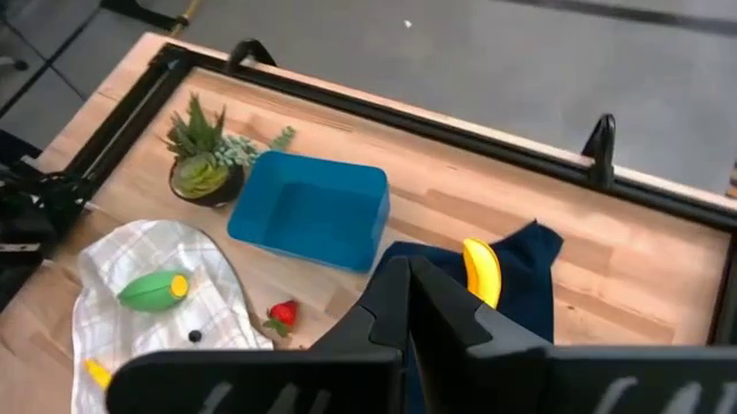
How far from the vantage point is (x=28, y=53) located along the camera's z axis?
2451mm

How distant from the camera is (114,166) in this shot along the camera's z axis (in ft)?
2.115

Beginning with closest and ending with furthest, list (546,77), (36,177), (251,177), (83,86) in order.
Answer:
(251,177) < (36,177) < (546,77) < (83,86)

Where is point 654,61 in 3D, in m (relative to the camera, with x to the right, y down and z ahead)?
(1.089, -0.572, 1.451)

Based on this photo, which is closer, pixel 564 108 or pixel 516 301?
pixel 516 301

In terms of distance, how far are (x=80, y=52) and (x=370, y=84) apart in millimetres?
1986

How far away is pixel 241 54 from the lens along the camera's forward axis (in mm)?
651

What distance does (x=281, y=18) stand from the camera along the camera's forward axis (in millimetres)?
2073

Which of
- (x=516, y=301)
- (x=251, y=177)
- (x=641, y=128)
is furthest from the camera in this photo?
(x=641, y=128)

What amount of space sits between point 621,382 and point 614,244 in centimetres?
46.2

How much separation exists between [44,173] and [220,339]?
52.1cm

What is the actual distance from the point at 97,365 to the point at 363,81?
151.7cm

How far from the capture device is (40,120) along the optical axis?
2.143 meters

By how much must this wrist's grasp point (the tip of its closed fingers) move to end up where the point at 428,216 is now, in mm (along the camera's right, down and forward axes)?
(58, -6, 376)

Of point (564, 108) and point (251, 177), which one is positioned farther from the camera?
point (564, 108)

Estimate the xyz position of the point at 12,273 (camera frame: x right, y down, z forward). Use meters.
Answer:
(-0.561, 0.101, 0.572)

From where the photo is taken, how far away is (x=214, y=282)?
49.0 centimetres

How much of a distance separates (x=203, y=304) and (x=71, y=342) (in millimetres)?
228

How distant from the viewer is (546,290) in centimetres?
40.8

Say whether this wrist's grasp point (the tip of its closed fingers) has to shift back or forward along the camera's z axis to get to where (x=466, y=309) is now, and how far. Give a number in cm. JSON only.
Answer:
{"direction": "back", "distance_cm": 3.8}

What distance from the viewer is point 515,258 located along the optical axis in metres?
0.416

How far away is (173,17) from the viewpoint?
227.5cm

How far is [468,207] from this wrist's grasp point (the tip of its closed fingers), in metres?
0.384

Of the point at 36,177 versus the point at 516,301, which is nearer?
the point at 516,301

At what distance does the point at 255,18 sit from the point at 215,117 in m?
1.799

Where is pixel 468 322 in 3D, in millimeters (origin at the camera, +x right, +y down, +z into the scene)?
(16, 20, 66)

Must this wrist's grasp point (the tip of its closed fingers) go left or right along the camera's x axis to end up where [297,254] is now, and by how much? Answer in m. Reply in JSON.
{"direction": "left", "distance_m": 0.112}
